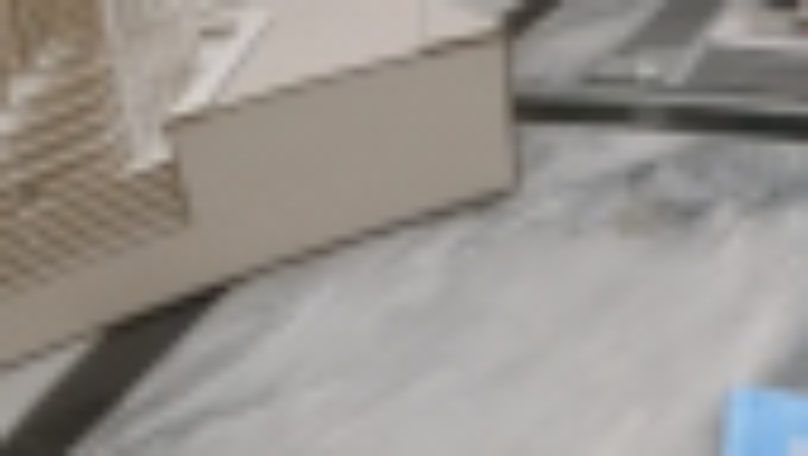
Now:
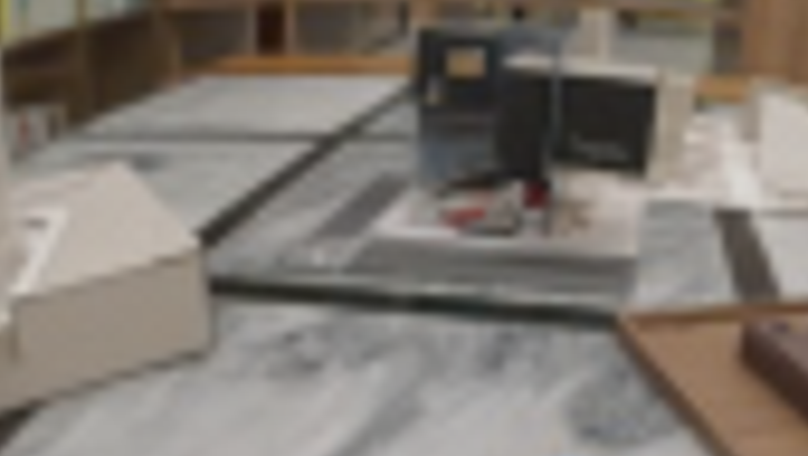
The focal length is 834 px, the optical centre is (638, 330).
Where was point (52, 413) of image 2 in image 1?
[246, 299]
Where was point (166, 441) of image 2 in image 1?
[461, 342]
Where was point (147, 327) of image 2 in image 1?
[410, 156]
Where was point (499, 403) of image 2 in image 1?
out of view
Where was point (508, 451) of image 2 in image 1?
out of view
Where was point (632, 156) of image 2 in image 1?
out of view
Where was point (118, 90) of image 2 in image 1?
out of view
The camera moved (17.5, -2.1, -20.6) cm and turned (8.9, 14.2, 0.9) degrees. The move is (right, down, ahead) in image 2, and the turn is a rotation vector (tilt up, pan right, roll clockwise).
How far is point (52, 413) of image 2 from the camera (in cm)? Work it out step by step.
Match in image 1: (246, 299)
Lens distortion: too large to triangulate
Estimated depth ≈ 50.2 cm
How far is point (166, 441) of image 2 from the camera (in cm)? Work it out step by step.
Match in image 1: (461, 342)
Lens distortion: too large to triangulate
Estimated depth ≈ 49.7 cm
